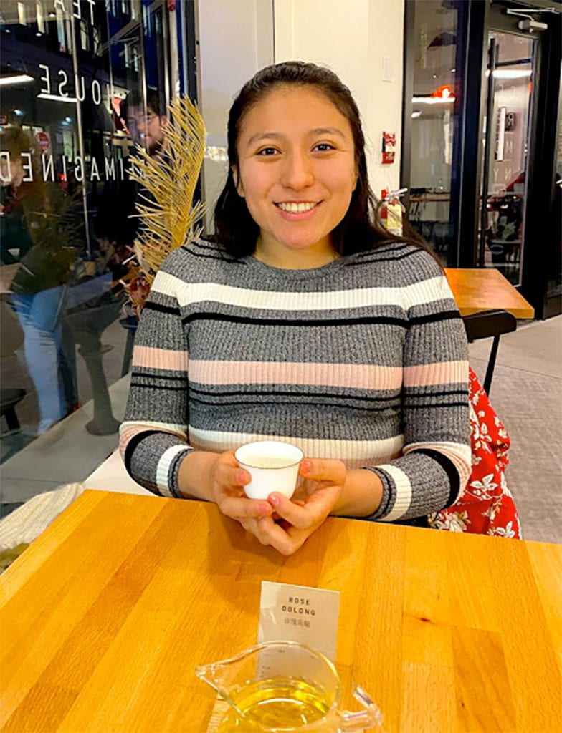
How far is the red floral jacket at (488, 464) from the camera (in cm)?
131.7
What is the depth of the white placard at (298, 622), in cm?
65.9
